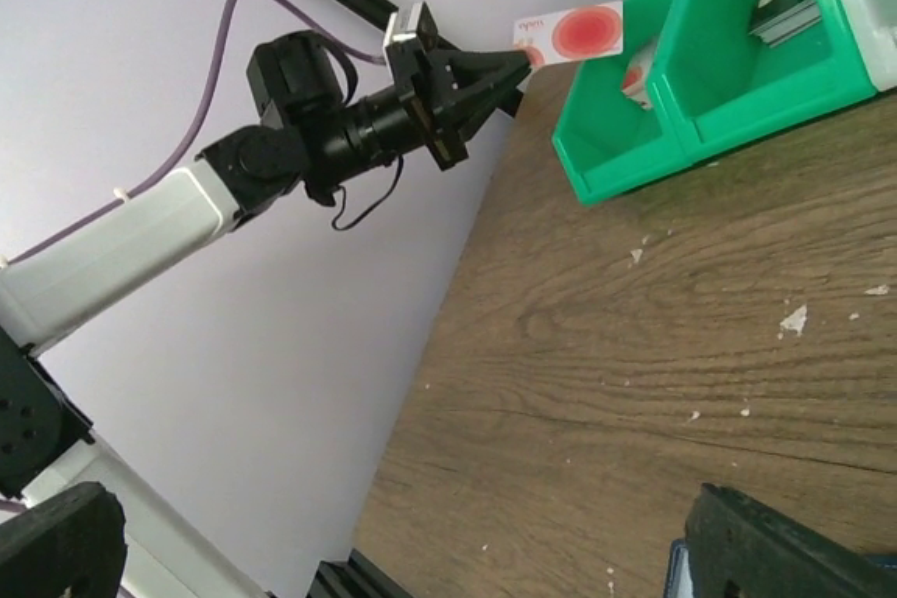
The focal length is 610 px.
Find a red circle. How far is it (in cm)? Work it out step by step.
Position in the image: (587, 31)
Edges: (551, 39), (622, 25)
Apparent span = sqrt((622 - 551)**2 + (39 - 25)**2) = 72 px
True span ~ 5.3 cm
Depth = focal length * true span / apparent span = 610 * 5.3 / 72 = 44.9 cm
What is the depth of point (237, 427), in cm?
75.4
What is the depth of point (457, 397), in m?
0.656
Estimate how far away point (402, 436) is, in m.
0.735
